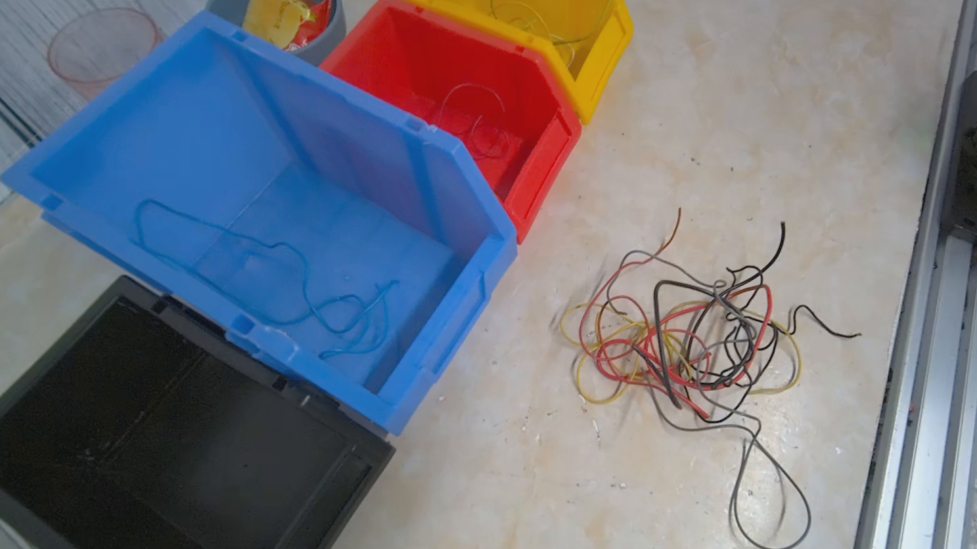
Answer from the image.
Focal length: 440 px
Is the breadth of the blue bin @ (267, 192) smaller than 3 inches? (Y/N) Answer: N
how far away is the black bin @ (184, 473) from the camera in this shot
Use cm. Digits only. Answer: 29.0
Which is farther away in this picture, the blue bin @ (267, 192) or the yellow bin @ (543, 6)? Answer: yellow bin
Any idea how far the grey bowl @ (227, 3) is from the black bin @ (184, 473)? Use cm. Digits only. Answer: 37.9
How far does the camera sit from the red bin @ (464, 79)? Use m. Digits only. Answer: 0.367
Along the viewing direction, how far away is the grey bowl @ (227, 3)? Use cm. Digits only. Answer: 39.3
